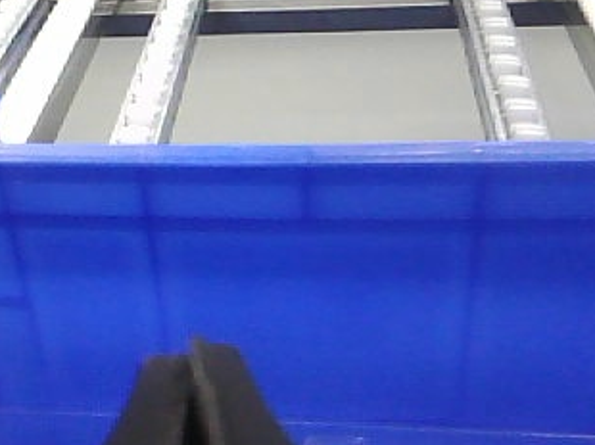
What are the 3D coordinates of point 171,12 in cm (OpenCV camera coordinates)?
(-11.7, -19.8, 86.8)

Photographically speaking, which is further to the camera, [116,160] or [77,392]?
[77,392]

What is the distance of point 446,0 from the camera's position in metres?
0.96

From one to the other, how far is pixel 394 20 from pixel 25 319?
24.89 inches

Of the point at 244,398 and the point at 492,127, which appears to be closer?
the point at 244,398

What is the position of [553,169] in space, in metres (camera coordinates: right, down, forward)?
(0.097, -0.021, 0.374)

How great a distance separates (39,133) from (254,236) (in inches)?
13.91

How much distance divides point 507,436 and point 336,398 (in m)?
0.08

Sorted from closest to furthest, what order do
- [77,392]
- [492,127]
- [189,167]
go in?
[189,167], [77,392], [492,127]

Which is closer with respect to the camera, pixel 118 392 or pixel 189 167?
pixel 189 167

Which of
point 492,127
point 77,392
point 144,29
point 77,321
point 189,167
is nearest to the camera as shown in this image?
point 189,167

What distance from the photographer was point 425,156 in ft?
1.23

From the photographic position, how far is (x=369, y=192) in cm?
38.2

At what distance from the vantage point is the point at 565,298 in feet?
1.35

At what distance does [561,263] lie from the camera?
401 millimetres

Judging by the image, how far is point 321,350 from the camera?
435 mm

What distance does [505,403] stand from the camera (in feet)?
1.48

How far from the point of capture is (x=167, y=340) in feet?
1.43

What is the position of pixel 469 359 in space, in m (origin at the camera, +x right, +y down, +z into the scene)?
(0.075, 0.060, 0.435)

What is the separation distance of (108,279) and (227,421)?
330 millimetres

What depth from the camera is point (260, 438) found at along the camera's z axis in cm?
9.3

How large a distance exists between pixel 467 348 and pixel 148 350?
5.66 inches

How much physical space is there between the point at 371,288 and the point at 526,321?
0.07 m
